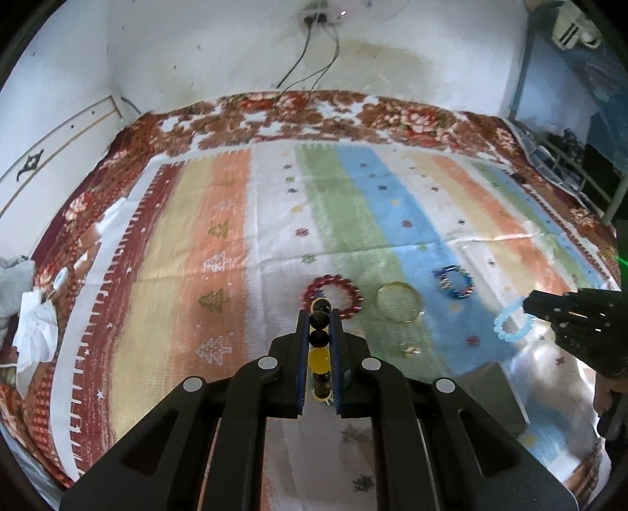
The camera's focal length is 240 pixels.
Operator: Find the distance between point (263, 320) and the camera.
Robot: ~0.275 m.
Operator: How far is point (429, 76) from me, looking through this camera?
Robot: ~0.824 m.
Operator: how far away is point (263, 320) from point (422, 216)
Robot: ~0.347 m.
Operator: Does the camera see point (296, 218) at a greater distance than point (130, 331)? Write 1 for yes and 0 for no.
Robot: 1
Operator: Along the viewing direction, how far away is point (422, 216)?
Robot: ~0.434 m.
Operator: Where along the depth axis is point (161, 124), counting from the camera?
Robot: ~0.680 m.
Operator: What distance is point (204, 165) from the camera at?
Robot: ~0.528 m.
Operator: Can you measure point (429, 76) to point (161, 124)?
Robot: ~1.216 m.
